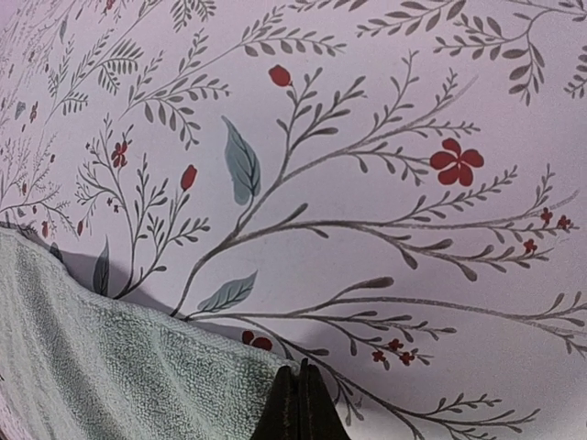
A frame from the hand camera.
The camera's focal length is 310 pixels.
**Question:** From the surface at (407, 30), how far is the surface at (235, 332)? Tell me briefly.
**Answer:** Roughly 11.8 centimetres.

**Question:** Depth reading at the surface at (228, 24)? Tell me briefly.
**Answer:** Its depth is about 10.8 centimetres.

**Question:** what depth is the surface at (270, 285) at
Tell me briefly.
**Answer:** 10.1 centimetres, roughly.

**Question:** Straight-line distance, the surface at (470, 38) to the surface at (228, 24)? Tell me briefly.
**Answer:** Estimated: 9.0 centimetres.

